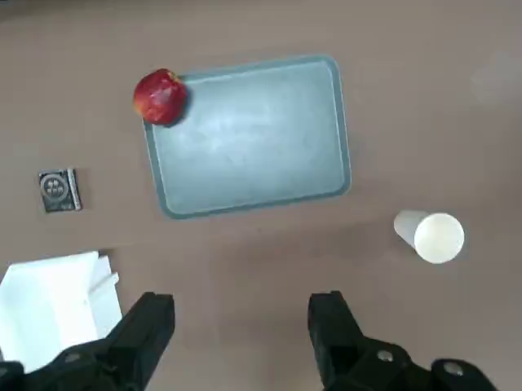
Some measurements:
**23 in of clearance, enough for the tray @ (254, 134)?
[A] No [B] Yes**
B

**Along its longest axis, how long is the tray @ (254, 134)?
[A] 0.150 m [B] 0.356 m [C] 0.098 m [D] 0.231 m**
B

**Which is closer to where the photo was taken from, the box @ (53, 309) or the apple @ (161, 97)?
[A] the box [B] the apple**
B

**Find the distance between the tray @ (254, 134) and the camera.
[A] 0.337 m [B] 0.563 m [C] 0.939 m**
B

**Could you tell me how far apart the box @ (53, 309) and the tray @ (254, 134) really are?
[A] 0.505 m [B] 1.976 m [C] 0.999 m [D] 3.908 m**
A

